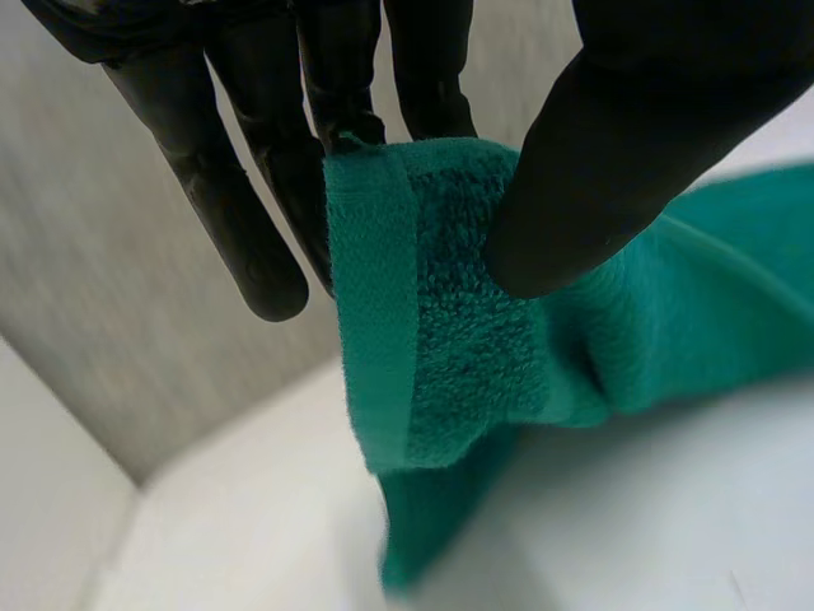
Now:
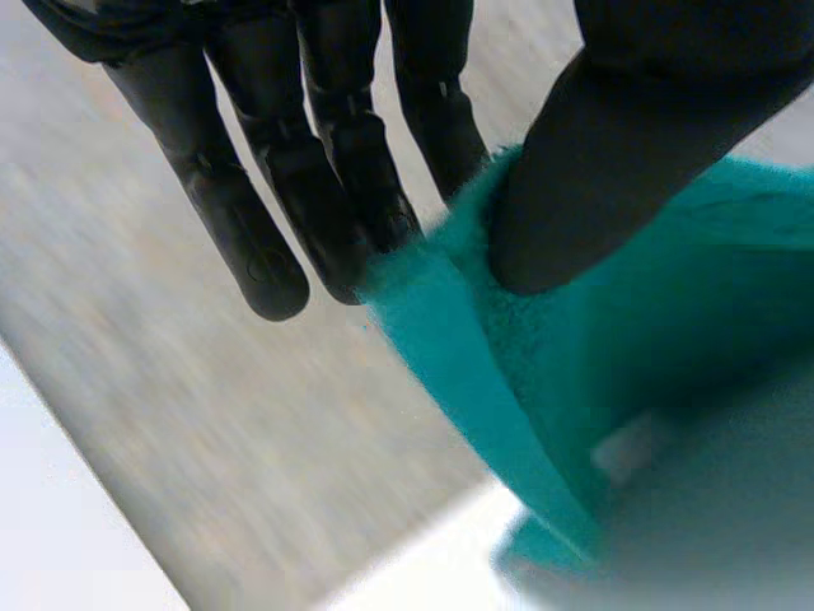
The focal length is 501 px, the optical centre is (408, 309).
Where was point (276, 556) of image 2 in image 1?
[169, 399]
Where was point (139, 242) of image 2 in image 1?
[22, 106]
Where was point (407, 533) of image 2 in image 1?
[282, 385]
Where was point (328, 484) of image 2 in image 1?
[216, 344]
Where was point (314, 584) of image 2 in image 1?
[202, 421]
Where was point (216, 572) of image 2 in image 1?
[115, 410]
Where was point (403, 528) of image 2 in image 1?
[279, 381]
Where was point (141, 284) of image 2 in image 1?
[28, 150]
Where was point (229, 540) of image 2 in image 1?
[126, 385]
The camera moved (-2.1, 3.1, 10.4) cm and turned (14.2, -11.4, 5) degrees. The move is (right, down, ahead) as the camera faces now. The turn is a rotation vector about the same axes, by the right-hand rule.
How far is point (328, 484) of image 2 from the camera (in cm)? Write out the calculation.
Match in image 1: (216, 344)
Lens distortion: small
Corrected for the turn = (216, 344) rotated by (-14.2, 11.4, -5) degrees = (326, 481)
Disparity in y = 481 - 484 = -3 px, too small to triangulate
Depth ≈ 53.8 cm
